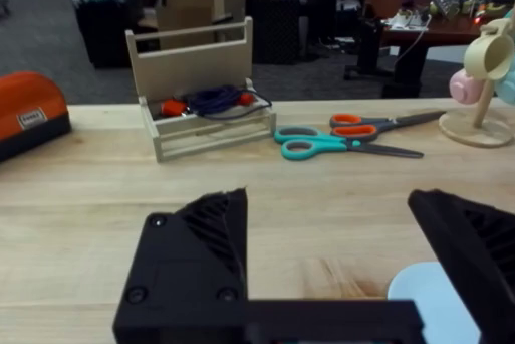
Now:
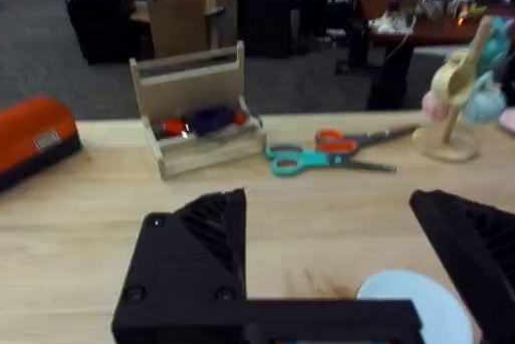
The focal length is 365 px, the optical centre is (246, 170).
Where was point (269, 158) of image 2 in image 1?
[279, 141]
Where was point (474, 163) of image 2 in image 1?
[511, 148]
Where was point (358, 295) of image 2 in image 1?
[389, 290]
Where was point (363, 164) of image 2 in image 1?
[386, 148]
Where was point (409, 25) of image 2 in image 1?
[423, 23]
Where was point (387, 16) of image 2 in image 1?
[400, 15]
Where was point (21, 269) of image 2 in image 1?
out of view
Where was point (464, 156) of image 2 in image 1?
[499, 142]
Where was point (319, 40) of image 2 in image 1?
[328, 47]
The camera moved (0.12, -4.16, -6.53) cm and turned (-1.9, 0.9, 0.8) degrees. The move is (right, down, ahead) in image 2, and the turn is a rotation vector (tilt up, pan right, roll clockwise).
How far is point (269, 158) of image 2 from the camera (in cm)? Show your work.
Same point in image 1: (279, 141)
Lens distortion: small
Without the rotation = (279, 141) rotated by (1.9, -0.9, -0.8) degrees = (273, 128)
Shift in y = 128 - 158 = -30 px
Pixels from centre = 128 - 170 = -42 px
Depth = (focal length * move down - pixels from centre * move ahead) / shift = (365 * (-4.16) - (-42) * (-6.53)) / (-30) = (-1518.4 - 274.26) / (-30) = -1792.66 / (-30) = 59.8 cm
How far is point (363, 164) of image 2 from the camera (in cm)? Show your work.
Same point in image 1: (386, 148)
Lens distortion: small
Without the rotation = (386, 148) rotated by (1.9, -0.9, -0.8) degrees = (379, 134)
Shift in y = 134 - 164 = -30 px
Pixels from centre = 134 - 170 = -36 px
Depth = (focal length * move down - pixels from centre * move ahead) / shift = (365 * (-4.16) - (-36) * (-6.53)) / (-30) = (-1518.4 - 235.08) / (-30) = -1753.48 / (-30) = 58.4 cm
